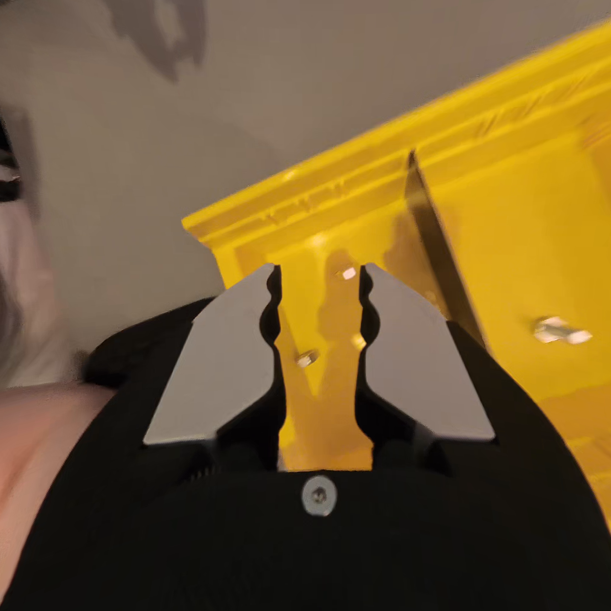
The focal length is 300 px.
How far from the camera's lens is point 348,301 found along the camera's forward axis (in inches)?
10.02

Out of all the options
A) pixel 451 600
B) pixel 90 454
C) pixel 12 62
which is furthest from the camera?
pixel 12 62

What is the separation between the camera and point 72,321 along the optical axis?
32.5 centimetres

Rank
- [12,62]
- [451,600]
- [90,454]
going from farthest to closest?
[12,62] > [90,454] > [451,600]

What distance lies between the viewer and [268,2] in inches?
9.82

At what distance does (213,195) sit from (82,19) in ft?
0.76

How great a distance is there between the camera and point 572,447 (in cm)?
17.6

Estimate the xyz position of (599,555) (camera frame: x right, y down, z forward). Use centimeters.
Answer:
(4.6, 3.8, 4.7)

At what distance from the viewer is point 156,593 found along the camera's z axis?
4.5 centimetres

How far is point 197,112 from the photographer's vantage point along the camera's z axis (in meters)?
0.28

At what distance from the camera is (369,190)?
198 mm

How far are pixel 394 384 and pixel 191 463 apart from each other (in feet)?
0.15

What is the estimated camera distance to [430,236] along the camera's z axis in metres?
0.20

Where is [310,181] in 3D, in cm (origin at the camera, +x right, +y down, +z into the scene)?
(0.4, -7.1, 16.6)

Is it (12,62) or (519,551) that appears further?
(12,62)

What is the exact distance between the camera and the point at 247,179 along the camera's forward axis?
269 mm

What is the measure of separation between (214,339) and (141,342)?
0.23 meters

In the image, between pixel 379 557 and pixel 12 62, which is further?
pixel 12 62

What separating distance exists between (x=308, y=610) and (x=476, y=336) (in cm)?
17.4

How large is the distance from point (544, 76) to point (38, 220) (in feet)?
1.44

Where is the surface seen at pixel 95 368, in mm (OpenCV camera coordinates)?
(-192, 56, 300)

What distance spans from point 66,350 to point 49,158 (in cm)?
24.9
